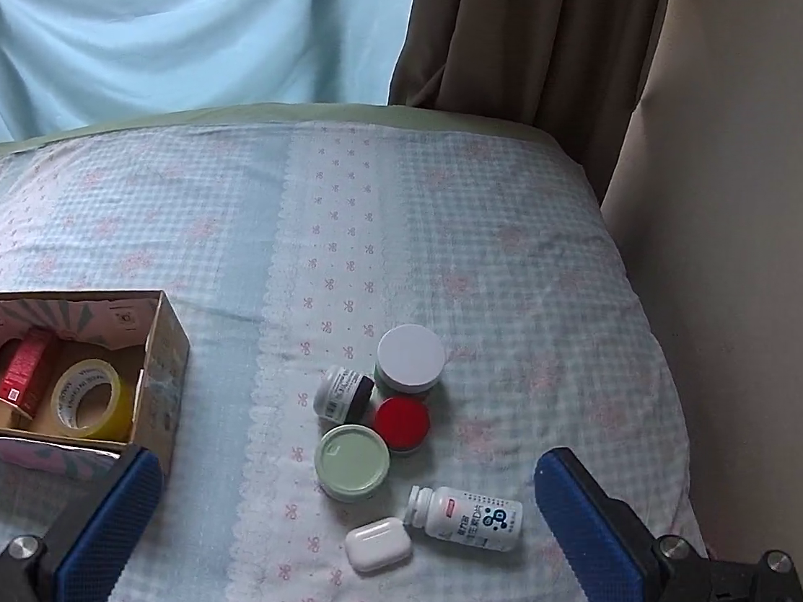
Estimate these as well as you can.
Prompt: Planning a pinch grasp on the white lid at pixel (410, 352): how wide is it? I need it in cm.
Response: approximately 6.8 cm

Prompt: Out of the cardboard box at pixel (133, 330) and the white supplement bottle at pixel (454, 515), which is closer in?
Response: the white supplement bottle

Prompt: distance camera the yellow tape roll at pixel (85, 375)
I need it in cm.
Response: approximately 44.7 cm

